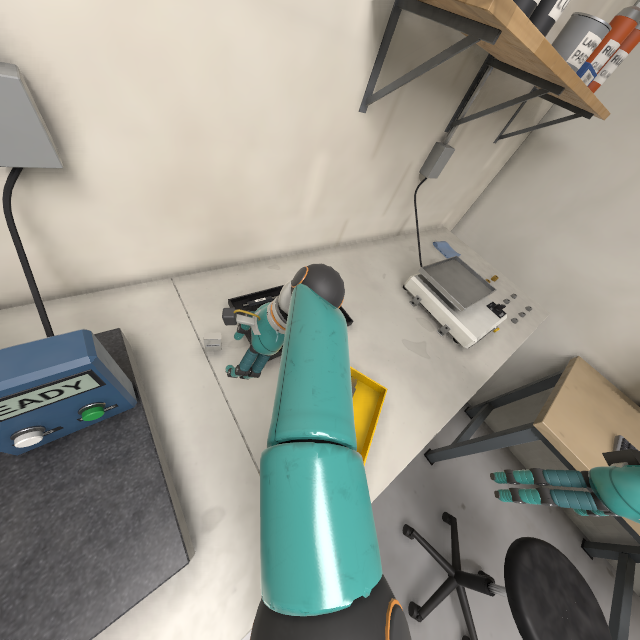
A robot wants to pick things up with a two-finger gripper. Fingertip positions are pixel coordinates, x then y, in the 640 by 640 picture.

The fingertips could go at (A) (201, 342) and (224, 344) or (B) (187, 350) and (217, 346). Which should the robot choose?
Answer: A

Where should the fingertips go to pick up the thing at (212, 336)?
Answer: [[197, 342], [228, 344]]

